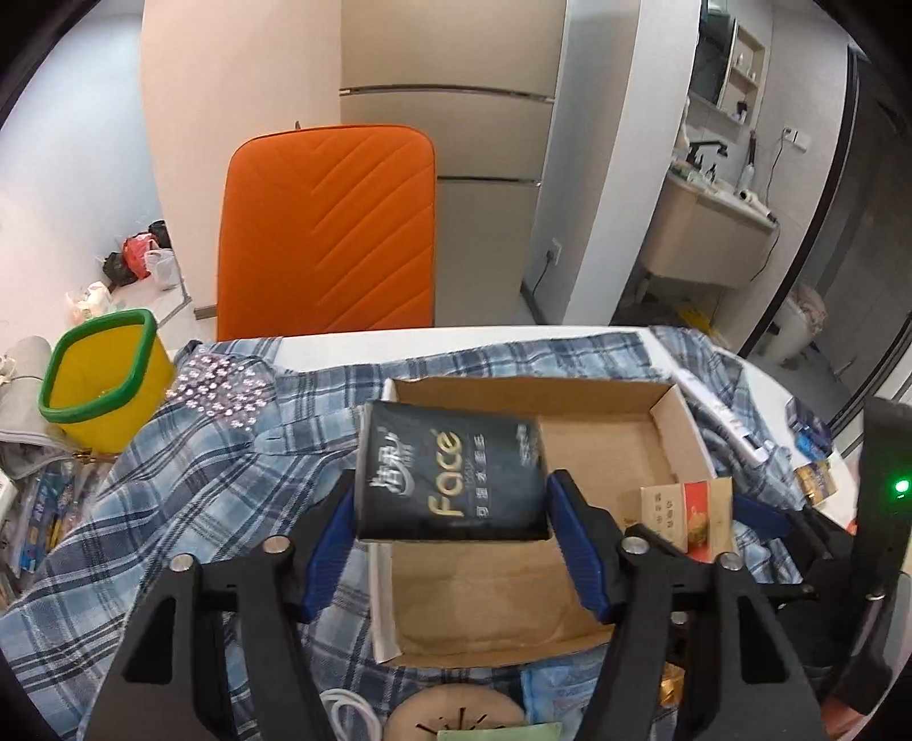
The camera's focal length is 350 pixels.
What translation vector, in inches, points from the camera to the black tissue pack? Axes: x right, y down, z forward.

(-0.2, 1.1, 4.1)

